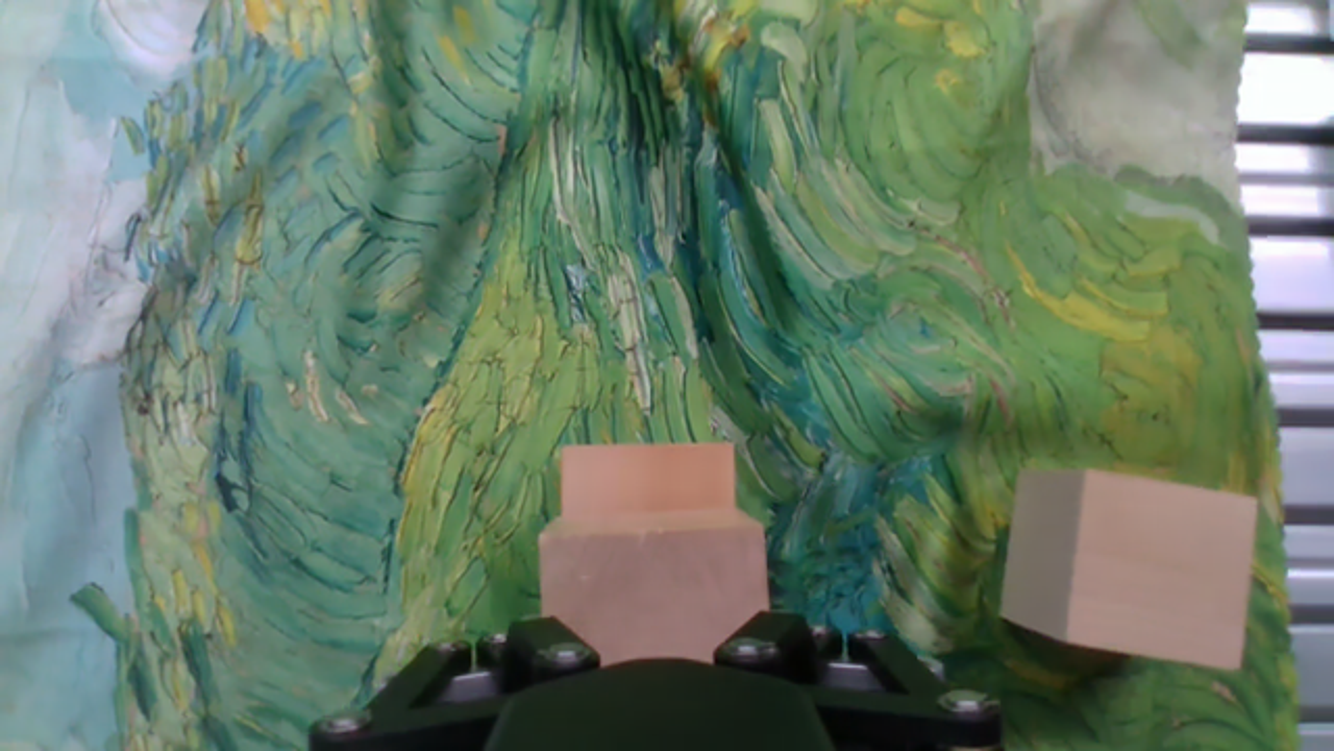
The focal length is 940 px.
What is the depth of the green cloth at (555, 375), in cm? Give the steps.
True size ≈ 44.5 cm
Endpoints: (126, 375), (1264, 375)
Apparent size = 1264 - 126 = 1138 px
Depth = focal length × true size / apparent size = 940 × 44.5 / 1138 = 36.8 cm
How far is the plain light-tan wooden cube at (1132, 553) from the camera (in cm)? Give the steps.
True size ≈ 5.8 cm
Endpoints: (1117, 652), (1144, 479)
Apparent size = √((1144 - 1117)² + (652 - 479)²) = 175 px
Depth = focal length × true size / apparent size = 940 × 5.8 / 175 = 31.2 cm
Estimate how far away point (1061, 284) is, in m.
0.38
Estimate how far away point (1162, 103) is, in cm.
39.0
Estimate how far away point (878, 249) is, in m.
0.38
